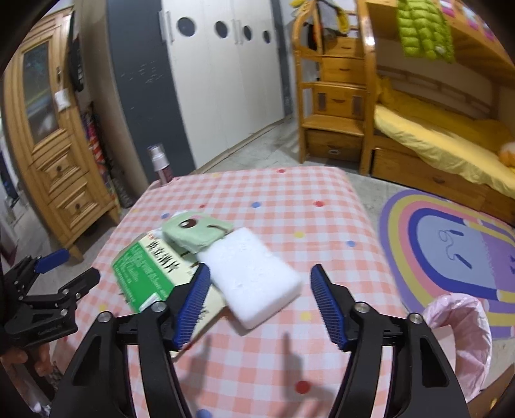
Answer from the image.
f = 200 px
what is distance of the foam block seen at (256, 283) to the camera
~17.2 centimeters
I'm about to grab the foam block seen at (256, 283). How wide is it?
~6.4 centimeters
